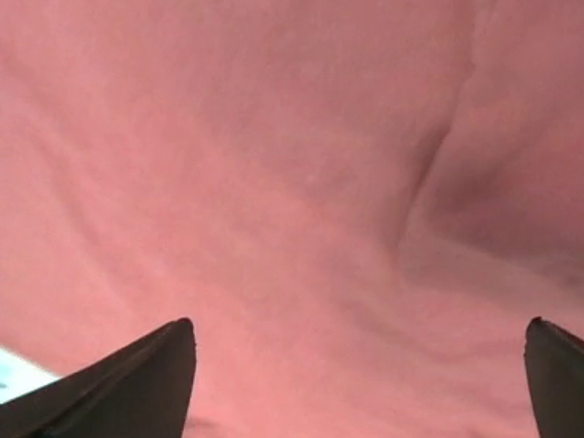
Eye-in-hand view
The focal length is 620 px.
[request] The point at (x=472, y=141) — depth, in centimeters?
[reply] 15.7 centimeters.
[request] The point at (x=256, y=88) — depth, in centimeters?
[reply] 17.3 centimeters.
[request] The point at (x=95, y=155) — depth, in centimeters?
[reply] 21.1 centimeters.
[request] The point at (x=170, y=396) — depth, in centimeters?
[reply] 13.0 centimeters.
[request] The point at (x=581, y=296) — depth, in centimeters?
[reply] 17.1 centimeters.
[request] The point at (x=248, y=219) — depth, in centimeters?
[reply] 20.2 centimeters.
